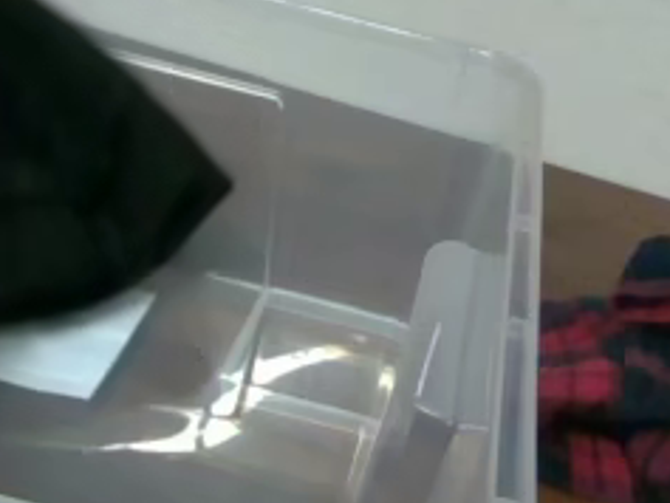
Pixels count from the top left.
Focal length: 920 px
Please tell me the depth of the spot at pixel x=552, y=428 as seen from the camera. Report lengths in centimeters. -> Roughly 35.5 cm.
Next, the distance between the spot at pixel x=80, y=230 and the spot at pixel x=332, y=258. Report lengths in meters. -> Looks like 0.107 m.
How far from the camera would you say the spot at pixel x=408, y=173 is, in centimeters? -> Looks like 37.9 cm.
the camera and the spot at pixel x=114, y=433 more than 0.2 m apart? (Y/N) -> Y.
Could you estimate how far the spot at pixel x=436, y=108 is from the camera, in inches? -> Maybe 14.3 in.
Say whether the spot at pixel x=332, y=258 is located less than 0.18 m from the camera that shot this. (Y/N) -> N.
